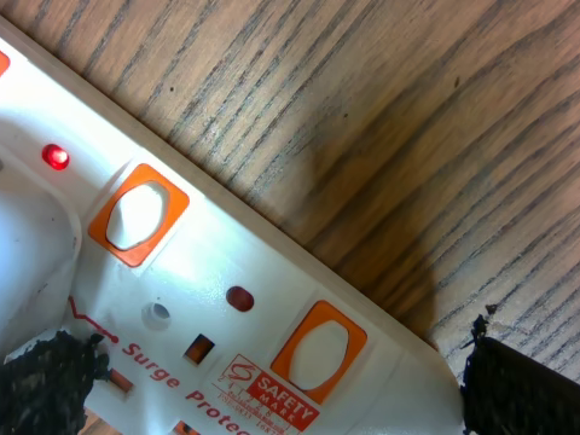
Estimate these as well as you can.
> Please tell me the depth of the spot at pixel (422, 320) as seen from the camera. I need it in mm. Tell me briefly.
From the viewpoint of this photo, the spot at pixel (422, 320) is 116 mm away.
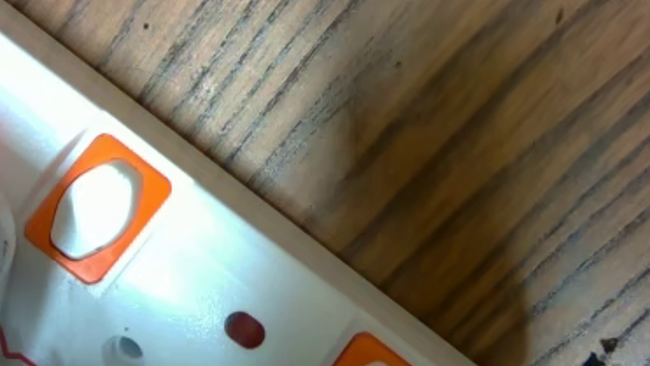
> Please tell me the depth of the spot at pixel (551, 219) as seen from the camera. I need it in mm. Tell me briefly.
From the viewpoint of this photo, the spot at pixel (551, 219) is 110 mm away.
